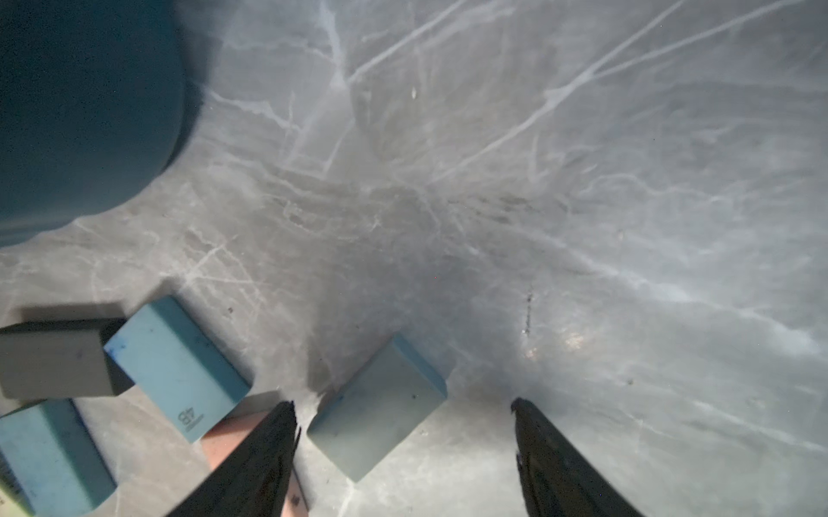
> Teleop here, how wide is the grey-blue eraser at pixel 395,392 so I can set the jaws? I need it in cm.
2.6
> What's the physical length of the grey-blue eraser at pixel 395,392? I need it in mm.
46
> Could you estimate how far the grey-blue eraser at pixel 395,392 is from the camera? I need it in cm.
9.5
